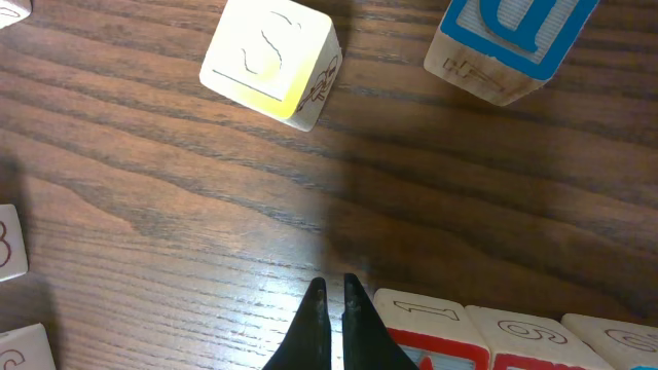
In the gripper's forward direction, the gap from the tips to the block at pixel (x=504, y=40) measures 1.7 centimetres.
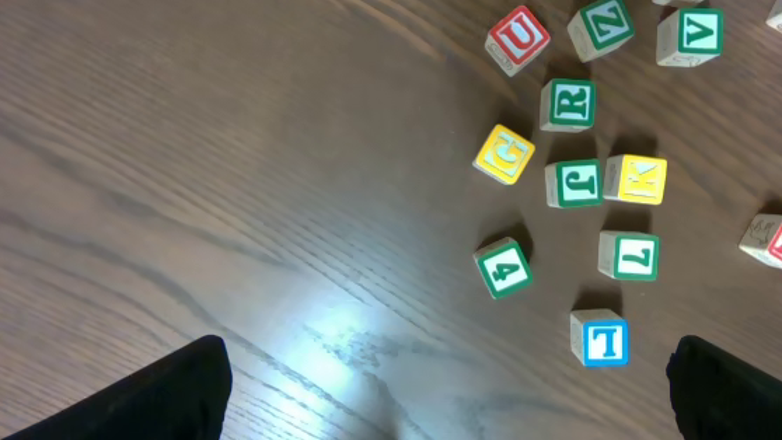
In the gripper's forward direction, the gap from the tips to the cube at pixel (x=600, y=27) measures 24.7 centimetres.
